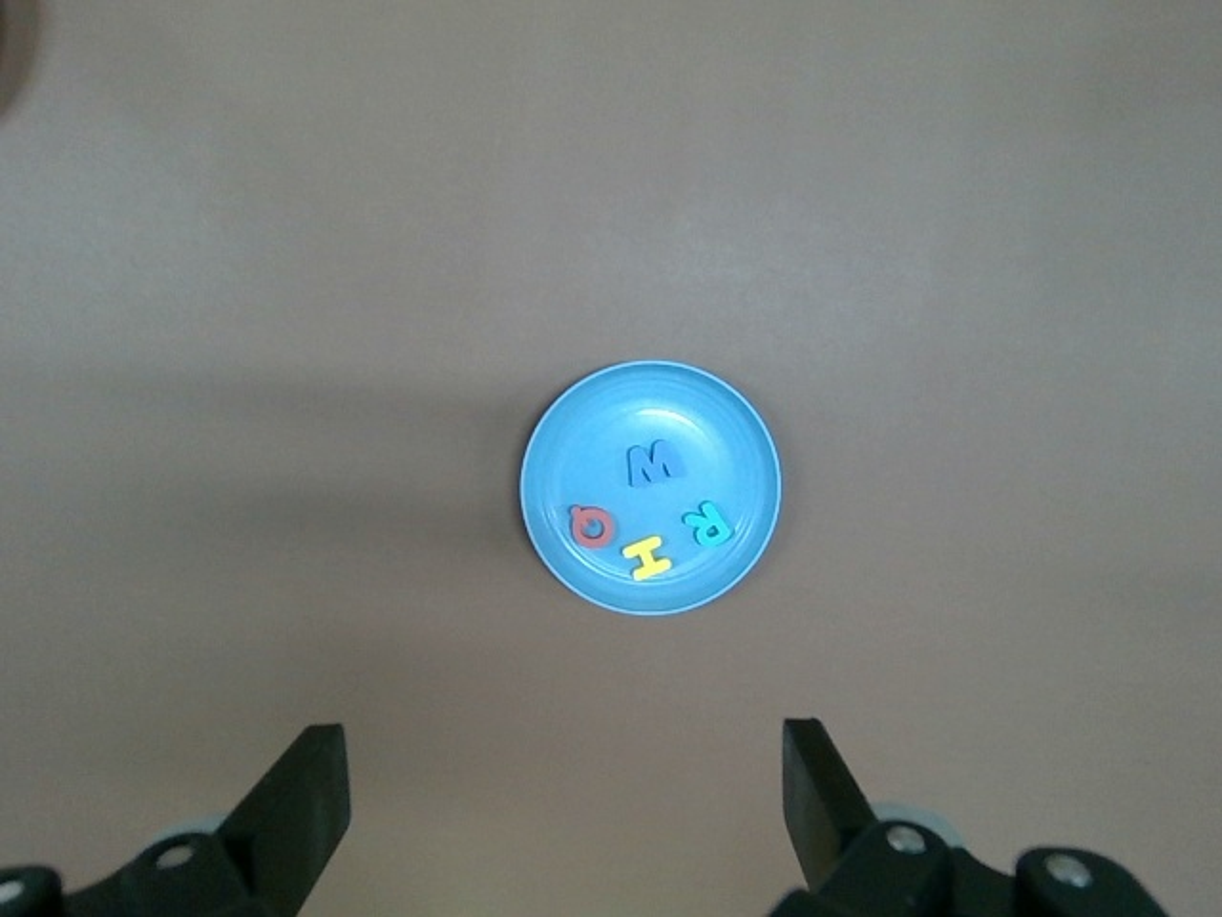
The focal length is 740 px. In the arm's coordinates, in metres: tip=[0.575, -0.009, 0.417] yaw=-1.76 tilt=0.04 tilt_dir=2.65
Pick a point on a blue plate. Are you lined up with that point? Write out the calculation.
Blue plate: at (575, 449)
Where the gripper would land: (602, 454)
Error right in the picture ≈ -0.020 m
Error up in the picture ≈ 0.004 m
Picture right, in the arm's axes = (cos(yaw), sin(yaw)) = (cos(-1.76), sin(-1.76)) = (-0.188, -0.982)
Picture up, in the arm's axes = (-sin(yaw), cos(yaw)) = (0.982, -0.188)
Move = error right × picture right + error up × picture up = -0.020 × (-0.188, -0.982) + 0.004 × (0.982, -0.188) = (0.008, 0.019) m
Goal = tip + move = (0.575, -0.009) + (0.008, 0.019) = (0.583, 0.010) m
Length of the move = √(0.008² + 0.019²) = 0.021 m
Lined up (within 0.02 m)? 0.021 ≥ 0.02, so no
